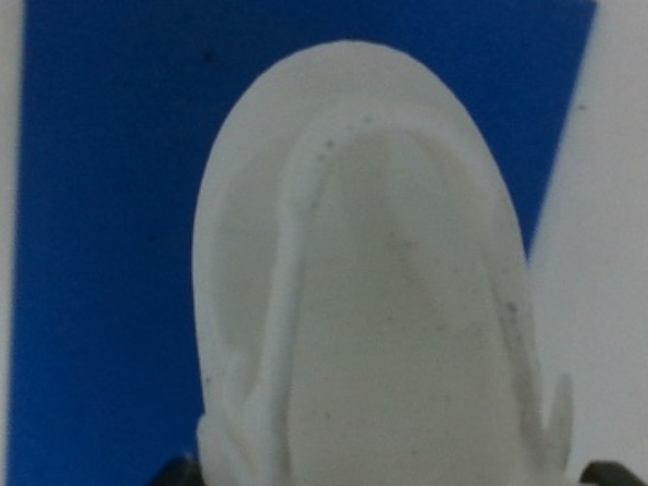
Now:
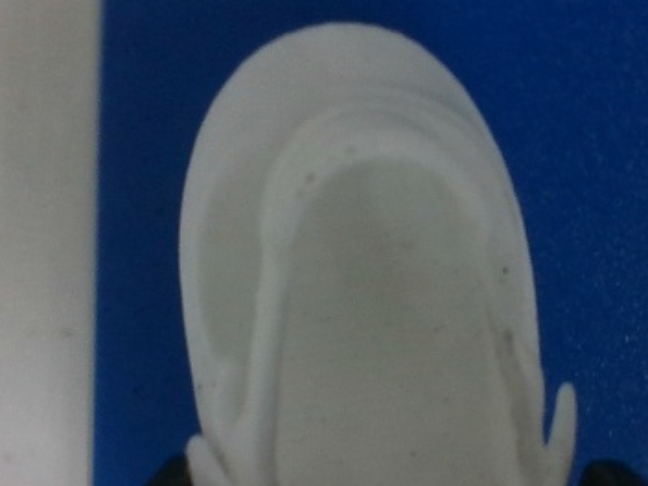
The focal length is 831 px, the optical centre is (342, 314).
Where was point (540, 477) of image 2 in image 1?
moved
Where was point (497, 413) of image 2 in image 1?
moved
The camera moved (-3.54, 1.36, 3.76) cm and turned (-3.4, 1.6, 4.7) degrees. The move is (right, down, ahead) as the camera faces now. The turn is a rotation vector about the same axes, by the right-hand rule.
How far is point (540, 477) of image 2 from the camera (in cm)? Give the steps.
Match in image 1: it moved, so can't triangulate
Depth ≈ 11.4 cm
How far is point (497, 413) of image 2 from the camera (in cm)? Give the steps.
Match in image 1: it moved, so can't triangulate
Depth ≈ 11.7 cm
